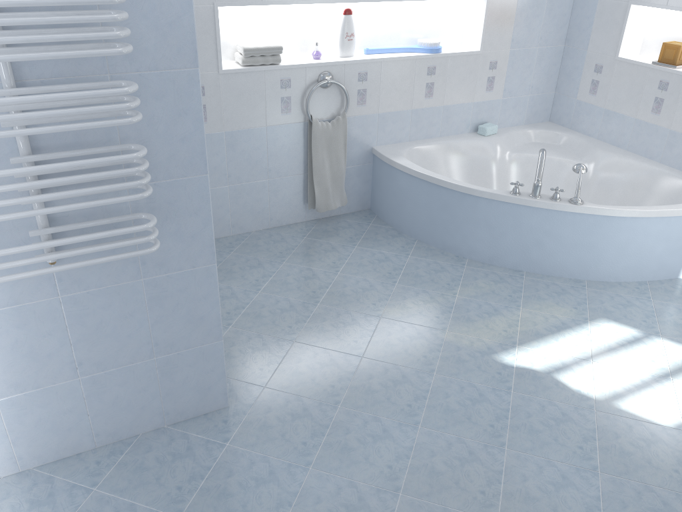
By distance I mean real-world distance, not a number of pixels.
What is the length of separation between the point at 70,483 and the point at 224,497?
21.4 inches

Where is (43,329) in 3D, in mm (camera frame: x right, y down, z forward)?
(-948, 233, 1883)

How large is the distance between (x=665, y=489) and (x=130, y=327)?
1.96 meters

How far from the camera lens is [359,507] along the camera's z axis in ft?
6.54

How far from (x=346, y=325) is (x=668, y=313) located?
1.68 meters

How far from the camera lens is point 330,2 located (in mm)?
3299

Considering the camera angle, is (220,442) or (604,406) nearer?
(220,442)

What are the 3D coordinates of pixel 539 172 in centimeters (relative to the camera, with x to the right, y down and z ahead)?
(108, -45, 321)

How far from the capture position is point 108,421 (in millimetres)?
2157

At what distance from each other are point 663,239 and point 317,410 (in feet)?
7.05

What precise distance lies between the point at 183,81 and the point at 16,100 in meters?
0.46

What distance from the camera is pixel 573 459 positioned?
2.20 m

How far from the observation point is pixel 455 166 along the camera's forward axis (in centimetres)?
406

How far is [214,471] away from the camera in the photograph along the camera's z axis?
211 cm

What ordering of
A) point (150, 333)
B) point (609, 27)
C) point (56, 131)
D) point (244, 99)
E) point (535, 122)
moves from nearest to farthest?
point (56, 131), point (150, 333), point (244, 99), point (609, 27), point (535, 122)

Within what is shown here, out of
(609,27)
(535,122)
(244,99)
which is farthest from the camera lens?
(535,122)

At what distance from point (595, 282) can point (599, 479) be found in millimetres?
1448

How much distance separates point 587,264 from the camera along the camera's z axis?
10.8 feet

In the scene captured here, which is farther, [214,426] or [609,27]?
[609,27]

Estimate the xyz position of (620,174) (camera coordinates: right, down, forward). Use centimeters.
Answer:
(181, -53, 382)

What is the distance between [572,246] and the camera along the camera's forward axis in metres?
3.25

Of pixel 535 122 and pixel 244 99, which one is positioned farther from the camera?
pixel 535 122

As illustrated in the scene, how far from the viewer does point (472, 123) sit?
4.16 m
